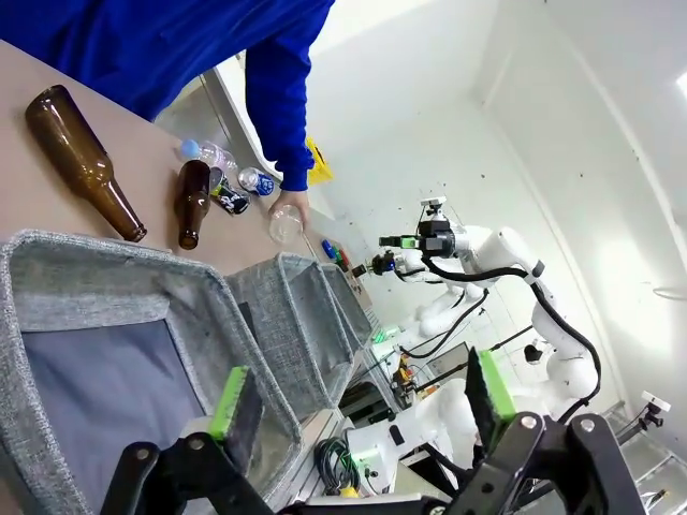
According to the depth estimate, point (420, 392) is 242 cm from the camera.
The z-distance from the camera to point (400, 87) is 261 cm.
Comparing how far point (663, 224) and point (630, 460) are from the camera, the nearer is point (663, 224).
